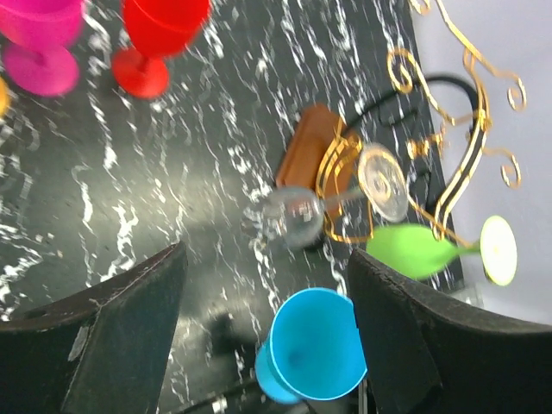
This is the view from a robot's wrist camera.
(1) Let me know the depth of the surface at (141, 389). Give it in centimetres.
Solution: 9.7
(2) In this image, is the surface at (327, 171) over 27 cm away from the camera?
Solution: yep
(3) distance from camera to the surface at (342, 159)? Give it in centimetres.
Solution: 61.5
